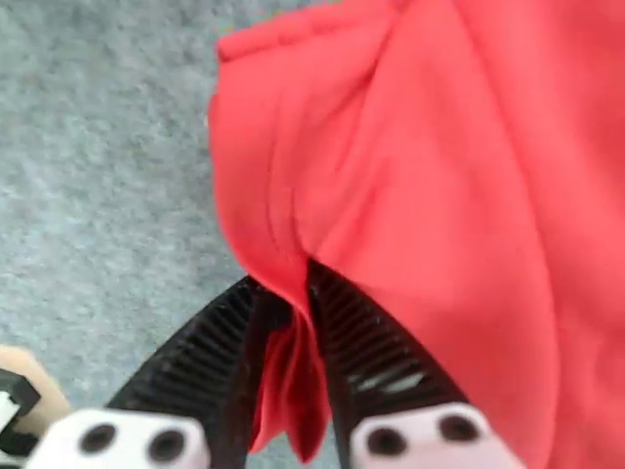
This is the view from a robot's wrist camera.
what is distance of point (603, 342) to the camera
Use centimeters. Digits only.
11.0

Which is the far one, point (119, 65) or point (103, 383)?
point (103, 383)

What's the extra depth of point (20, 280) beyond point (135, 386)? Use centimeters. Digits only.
5.2

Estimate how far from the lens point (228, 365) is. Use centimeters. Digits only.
9.3

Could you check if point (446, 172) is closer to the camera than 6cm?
No

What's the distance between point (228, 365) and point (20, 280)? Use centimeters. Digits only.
8.7

